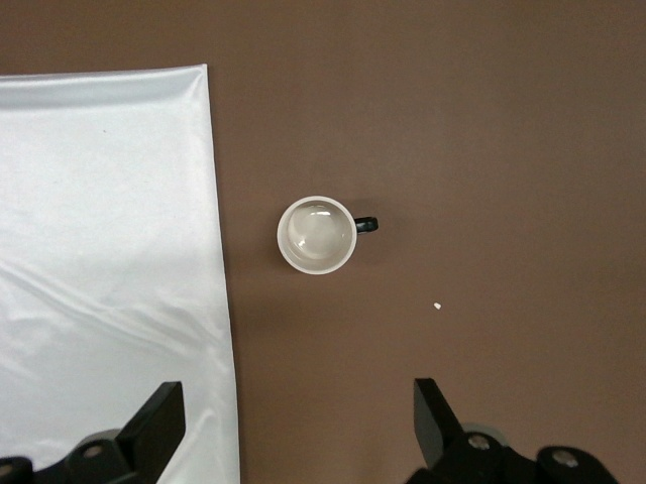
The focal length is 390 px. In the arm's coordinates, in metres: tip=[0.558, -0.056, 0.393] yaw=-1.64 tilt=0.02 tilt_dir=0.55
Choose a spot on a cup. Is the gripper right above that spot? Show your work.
Cup: at (319, 231)
Spot straight below the gripper: (317, 262)
Error right in the picture ≈ 0.003 m
Error up in the picture ≈ 0.038 m
Picture right, in the arm's axes = (cos(yaw), sin(yaw)) = (cos(-1.64), sin(-1.64)) = (-0.069, -0.998)
Picture up, in the arm's axes = (-sin(yaw), cos(yaw)) = (0.998, -0.069)
Move = error right × picture right + error up × picture up = 0.003 × (-0.069, -0.998) + 0.038 × (0.998, -0.069) = (0.038, -0.006) m
Target = tip + move = (0.558, -0.056) + (0.038, -0.006) = (0.596, -0.062) m
Length of the move = √(0.038² + (-0.006)²) = 0.038 m
Lined up (within 0.02 m)? 0.038 ≥ 0.02, so no
